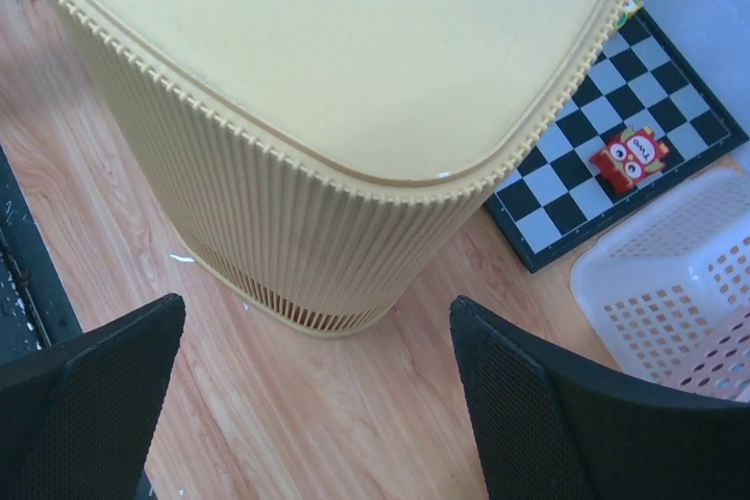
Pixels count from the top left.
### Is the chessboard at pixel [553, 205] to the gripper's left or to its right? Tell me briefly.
My answer: right.

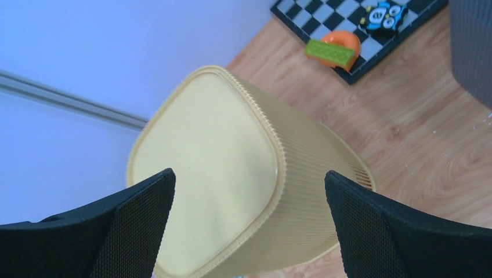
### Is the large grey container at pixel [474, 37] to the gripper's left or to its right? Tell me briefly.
My answer: right.

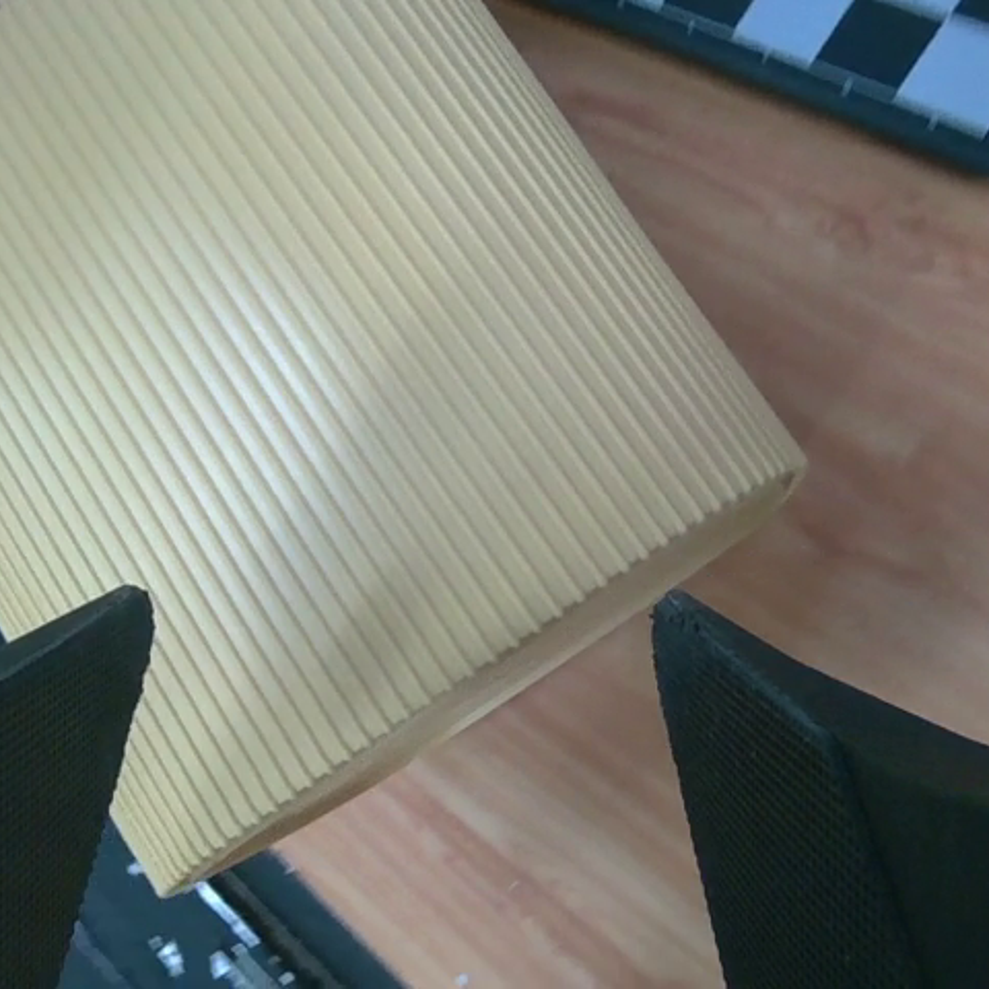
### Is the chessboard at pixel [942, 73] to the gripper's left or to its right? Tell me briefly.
My answer: right.

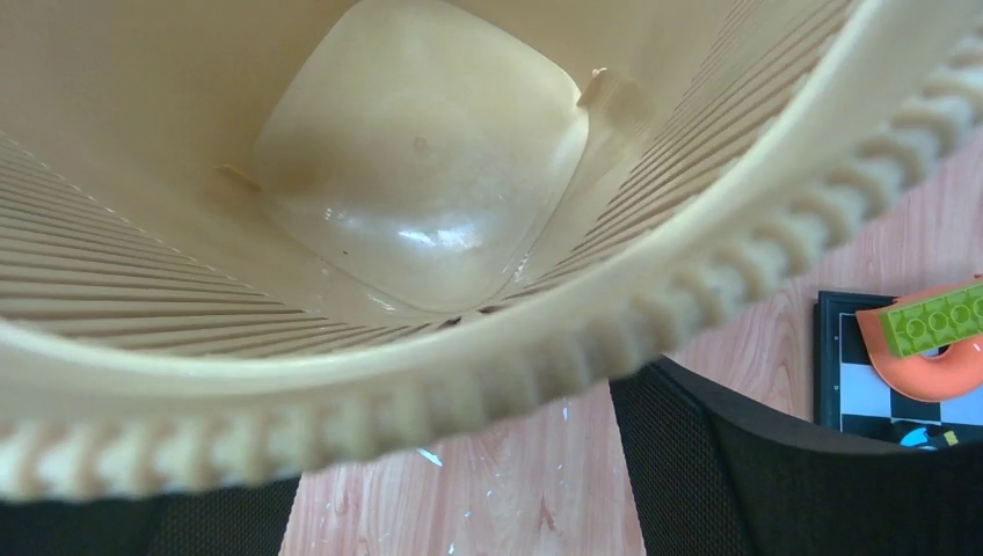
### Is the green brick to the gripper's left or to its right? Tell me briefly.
My answer: right.

